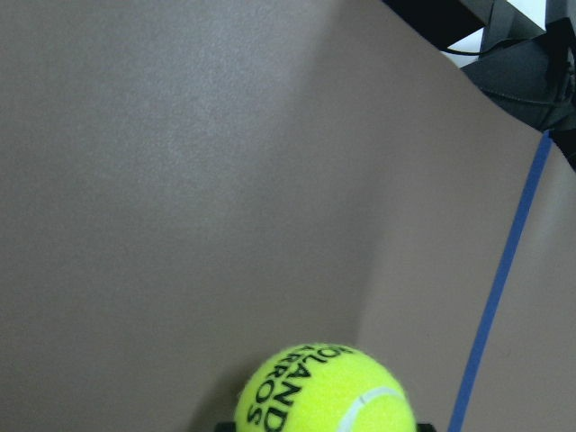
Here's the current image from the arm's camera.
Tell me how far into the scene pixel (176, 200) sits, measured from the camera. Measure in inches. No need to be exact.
7 inches
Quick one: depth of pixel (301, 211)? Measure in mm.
204 millimeters
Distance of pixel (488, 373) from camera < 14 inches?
yes
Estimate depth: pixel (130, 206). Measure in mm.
169 millimeters
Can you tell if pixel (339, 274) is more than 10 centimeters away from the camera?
yes
